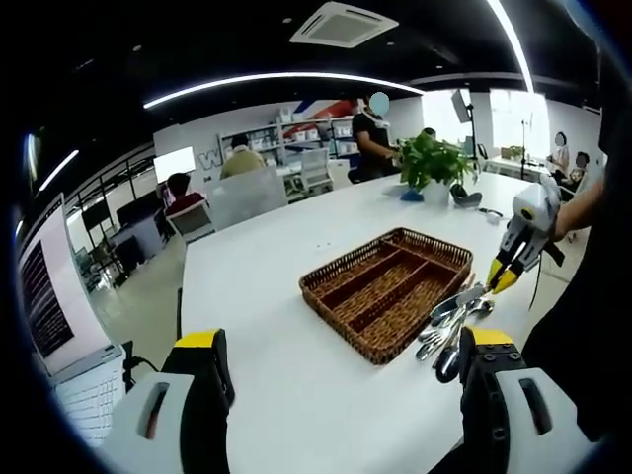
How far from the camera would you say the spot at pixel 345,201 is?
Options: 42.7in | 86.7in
42.7in

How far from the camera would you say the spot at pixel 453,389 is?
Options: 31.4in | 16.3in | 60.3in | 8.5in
8.5in

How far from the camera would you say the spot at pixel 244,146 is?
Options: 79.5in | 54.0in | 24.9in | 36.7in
79.5in

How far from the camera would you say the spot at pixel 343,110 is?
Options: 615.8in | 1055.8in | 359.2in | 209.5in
209.5in

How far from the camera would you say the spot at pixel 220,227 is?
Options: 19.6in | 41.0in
41.0in

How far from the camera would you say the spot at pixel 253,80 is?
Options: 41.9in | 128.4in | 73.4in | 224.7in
128.4in

